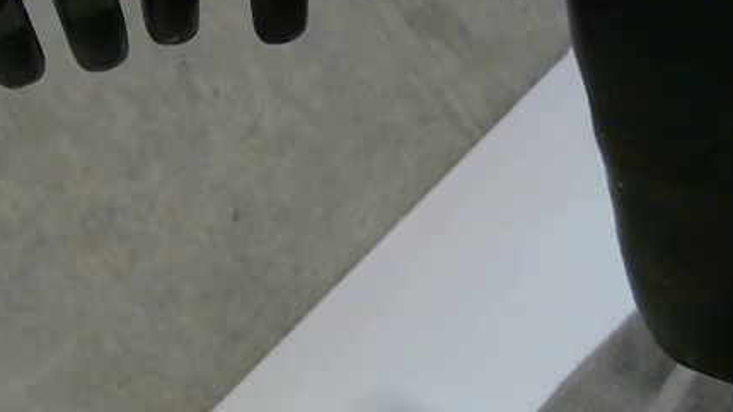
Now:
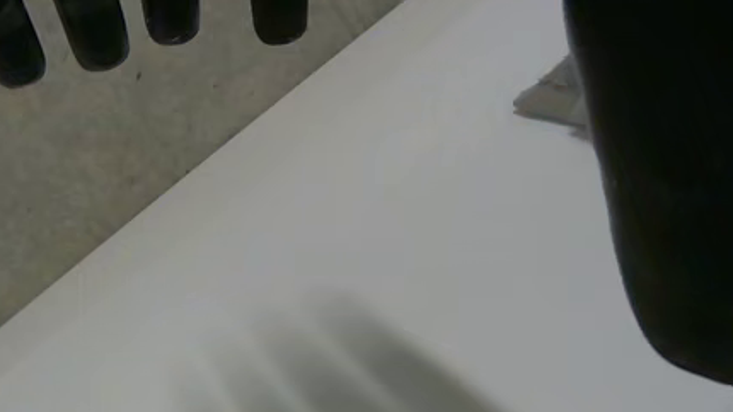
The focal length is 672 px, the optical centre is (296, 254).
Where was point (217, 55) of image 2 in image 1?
[321, 182]
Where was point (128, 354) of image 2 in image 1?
out of view
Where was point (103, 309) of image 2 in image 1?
out of view
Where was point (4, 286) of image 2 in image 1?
out of view
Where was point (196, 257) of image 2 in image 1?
out of view
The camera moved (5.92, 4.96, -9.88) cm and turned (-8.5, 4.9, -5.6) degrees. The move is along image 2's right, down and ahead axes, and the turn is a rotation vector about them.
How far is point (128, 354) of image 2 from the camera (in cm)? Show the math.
Match in image 1: out of view, so can't triangulate
Depth by eye ≈ 42.1 cm
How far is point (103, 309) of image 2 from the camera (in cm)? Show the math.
Match in image 1: out of view, so can't triangulate
Depth by eye ≈ 51.1 cm
